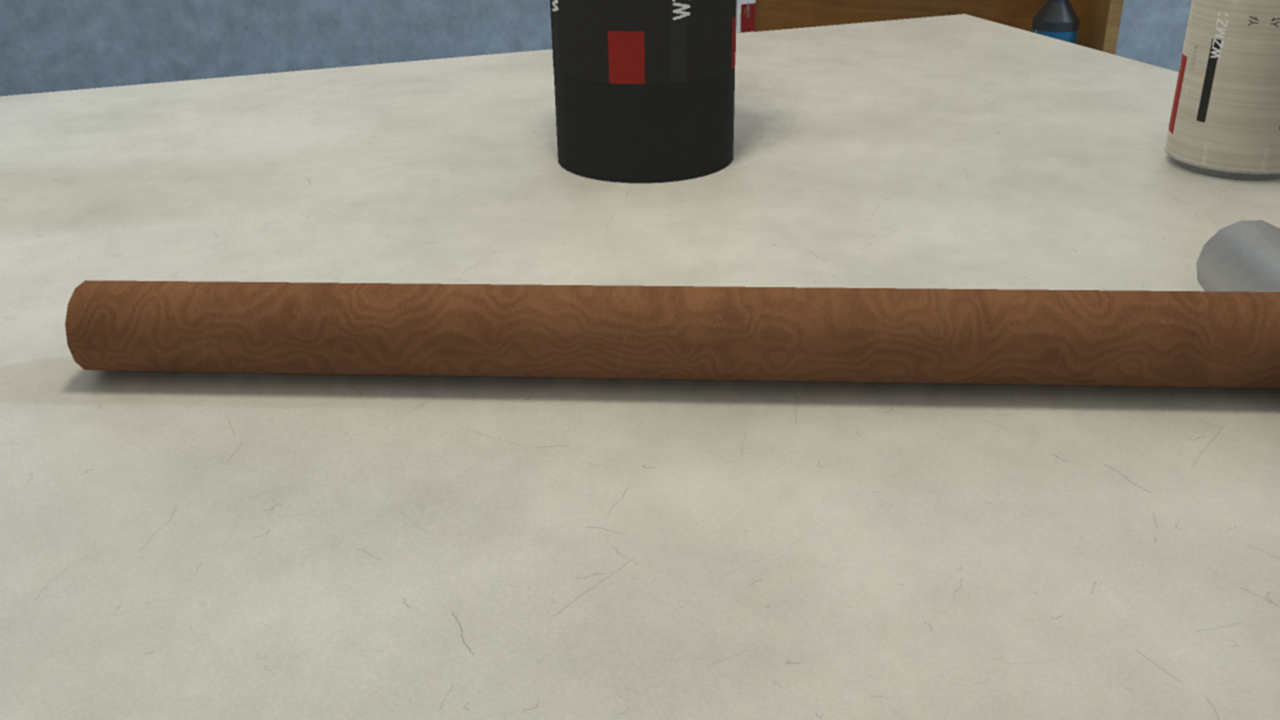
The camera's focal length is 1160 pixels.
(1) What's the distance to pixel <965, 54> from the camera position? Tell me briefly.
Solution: Around 68.4 cm.
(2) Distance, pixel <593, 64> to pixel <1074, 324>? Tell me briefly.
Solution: Roughly 23.3 cm in a straight line.
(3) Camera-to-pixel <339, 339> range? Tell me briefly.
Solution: Looks like 30.1 cm.
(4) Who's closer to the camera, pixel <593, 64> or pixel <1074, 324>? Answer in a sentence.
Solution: The nearer one is pixel <1074, 324>.
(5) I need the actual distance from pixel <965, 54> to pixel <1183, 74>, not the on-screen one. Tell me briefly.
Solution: Approximately 23.1 cm.
